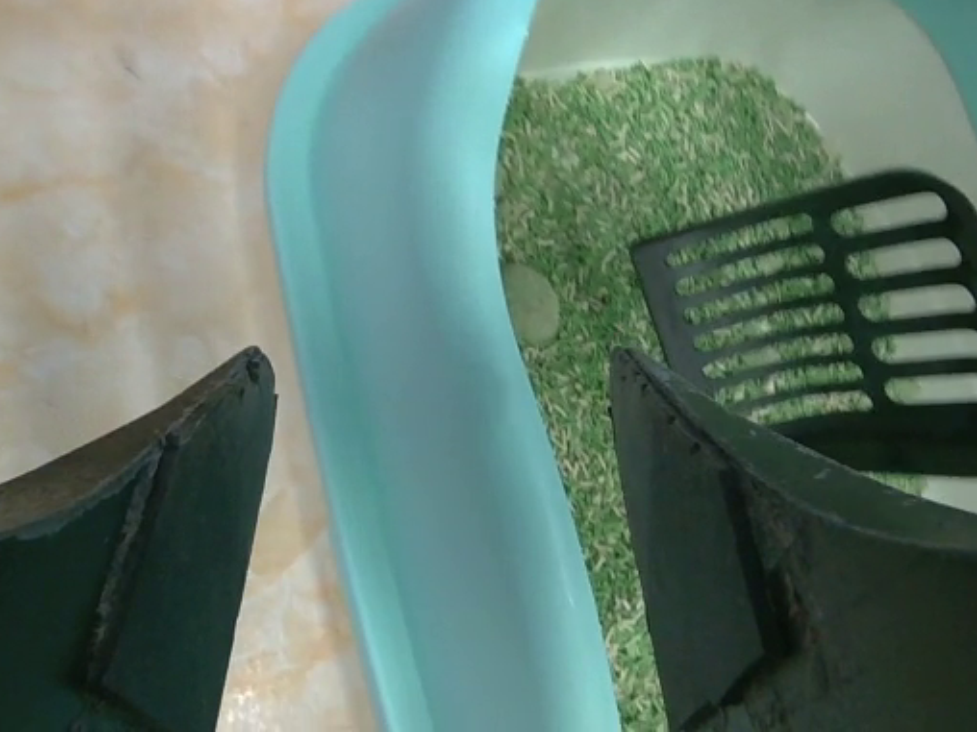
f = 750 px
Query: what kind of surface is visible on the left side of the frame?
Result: beige marbled, tile-like surface
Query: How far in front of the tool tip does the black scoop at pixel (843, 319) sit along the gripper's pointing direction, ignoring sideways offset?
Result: 6.6 centimeters along the approach axis.
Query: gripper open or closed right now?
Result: The gripper is open, with a clear gap between its jaws.
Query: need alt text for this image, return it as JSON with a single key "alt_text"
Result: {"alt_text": "Wrist-camera view of dark gripper jaws over the rim of a teal tray holding green and pale granules and a black slotted scoop."}
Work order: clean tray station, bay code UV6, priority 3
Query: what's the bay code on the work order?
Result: UV6
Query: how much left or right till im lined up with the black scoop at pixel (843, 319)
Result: My estimate is 13.1 centimeters right.
